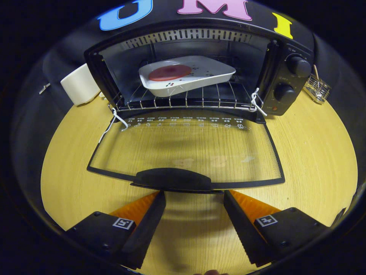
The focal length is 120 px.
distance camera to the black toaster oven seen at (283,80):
12 cm
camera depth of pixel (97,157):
20 cm
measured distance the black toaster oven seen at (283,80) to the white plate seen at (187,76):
15 cm
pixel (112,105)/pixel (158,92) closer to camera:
pixel (158,92)
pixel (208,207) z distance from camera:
14 cm
